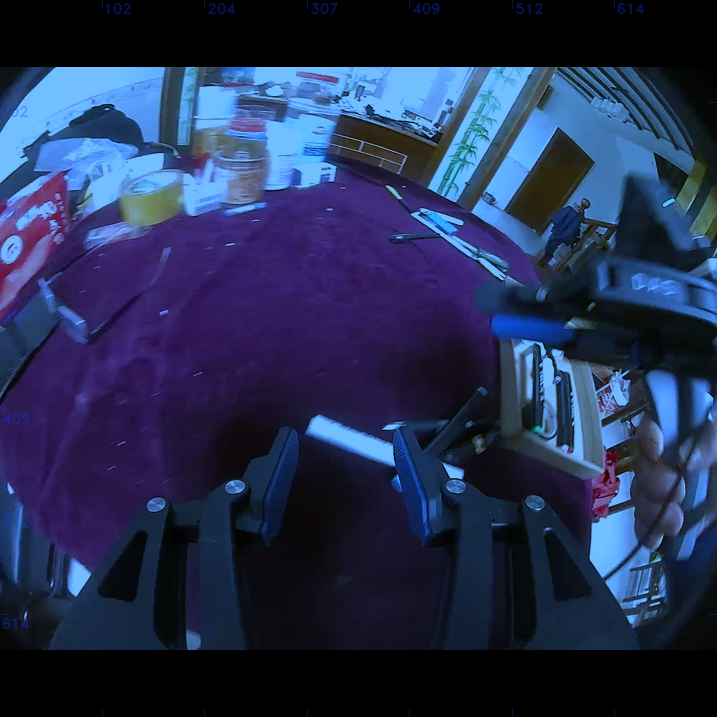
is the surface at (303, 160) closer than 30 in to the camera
Yes.
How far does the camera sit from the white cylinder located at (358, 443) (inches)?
About 8.4 in.
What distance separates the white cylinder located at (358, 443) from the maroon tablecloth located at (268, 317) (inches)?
Looks like 5.7 in.
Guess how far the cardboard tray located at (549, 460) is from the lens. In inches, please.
About 9.8 in from the camera.
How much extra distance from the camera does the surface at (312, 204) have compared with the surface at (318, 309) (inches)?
Around 4.6 in, I think.
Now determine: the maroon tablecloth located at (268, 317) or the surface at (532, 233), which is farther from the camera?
I think the surface at (532, 233).
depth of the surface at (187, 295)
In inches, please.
About 9.6 in from the camera.
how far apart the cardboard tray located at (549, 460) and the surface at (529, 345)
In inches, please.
6.8 in
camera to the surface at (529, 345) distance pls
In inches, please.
13.5 in from the camera.
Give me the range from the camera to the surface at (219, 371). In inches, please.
Approximately 8.5 in.
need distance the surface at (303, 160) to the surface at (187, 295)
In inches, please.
Somewhere around 14.2 in.
